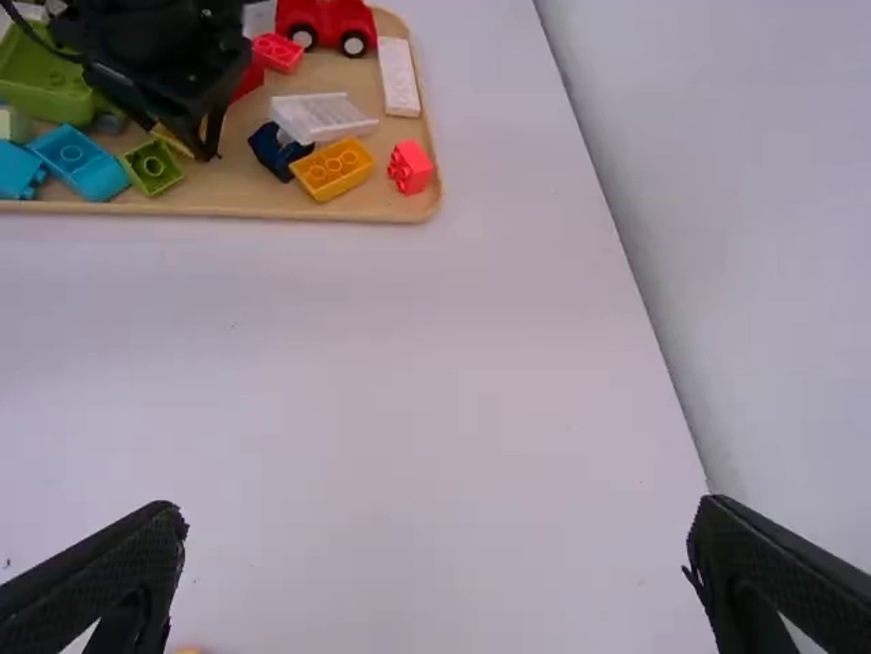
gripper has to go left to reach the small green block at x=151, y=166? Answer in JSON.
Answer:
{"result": true}
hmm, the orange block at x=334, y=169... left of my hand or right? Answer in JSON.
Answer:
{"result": "left"}
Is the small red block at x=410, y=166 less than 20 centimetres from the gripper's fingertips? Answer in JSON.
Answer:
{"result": false}
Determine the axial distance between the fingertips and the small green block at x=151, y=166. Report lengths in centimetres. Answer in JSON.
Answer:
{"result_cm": 33.1}
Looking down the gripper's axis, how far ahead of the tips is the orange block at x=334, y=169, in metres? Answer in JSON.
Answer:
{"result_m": 0.368}
